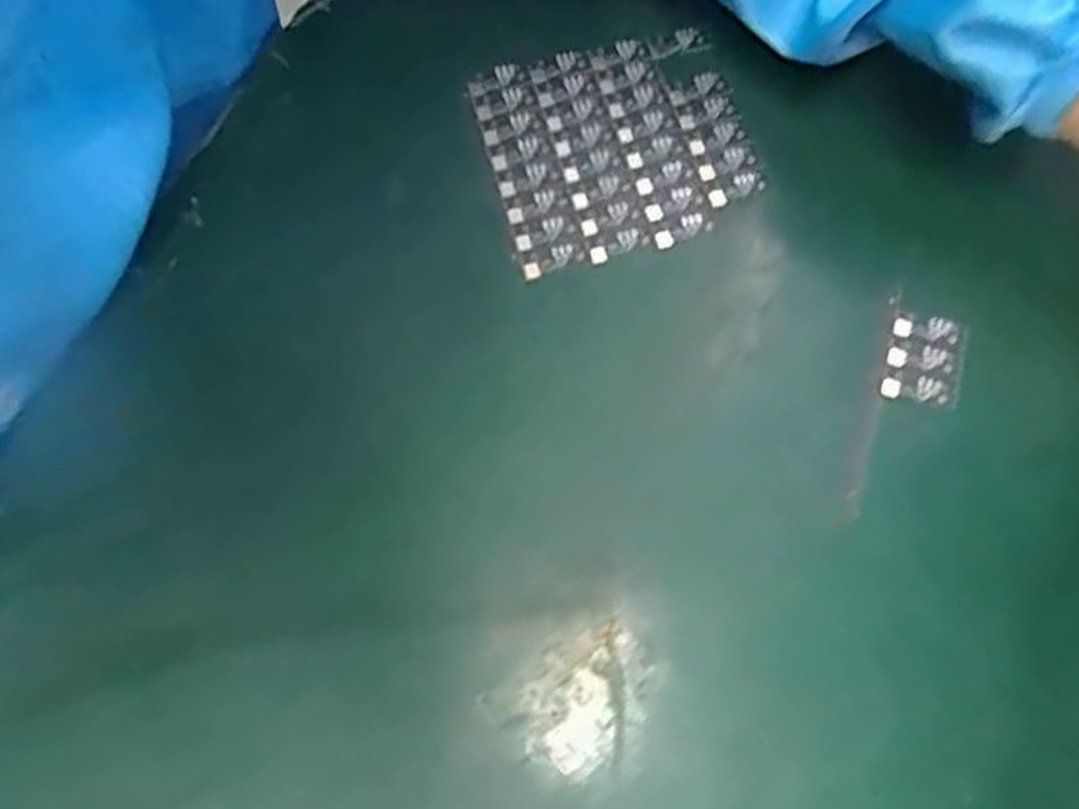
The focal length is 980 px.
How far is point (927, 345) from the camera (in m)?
0.341
